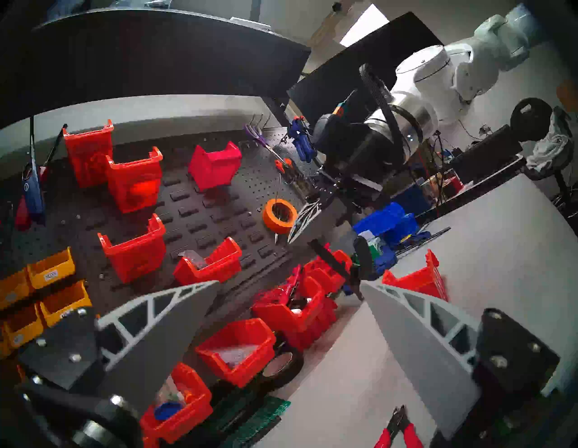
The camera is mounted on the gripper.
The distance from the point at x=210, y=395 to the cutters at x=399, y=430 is 25 centimetres.
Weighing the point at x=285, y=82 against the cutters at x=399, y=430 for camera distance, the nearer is the cutters at x=399, y=430.
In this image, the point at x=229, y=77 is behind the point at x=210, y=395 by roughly 49 centimetres.
